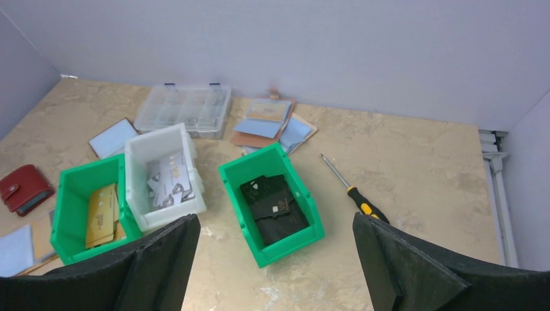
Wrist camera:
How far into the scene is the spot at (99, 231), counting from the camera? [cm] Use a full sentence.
The spot at (99, 231) has a depth from the camera of 51.9 cm.

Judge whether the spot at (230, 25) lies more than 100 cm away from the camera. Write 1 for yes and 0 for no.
0

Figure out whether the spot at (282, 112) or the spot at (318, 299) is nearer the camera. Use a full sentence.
Of the spot at (318, 299) and the spot at (282, 112), the camera is closer to the spot at (318, 299).

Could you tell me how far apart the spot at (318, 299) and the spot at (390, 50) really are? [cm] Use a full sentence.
The actual distance between the spot at (318, 299) and the spot at (390, 50) is close to 44.4 cm.

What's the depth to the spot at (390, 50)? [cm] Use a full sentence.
By my estimate, the spot at (390, 50) is 50.5 cm from the camera.

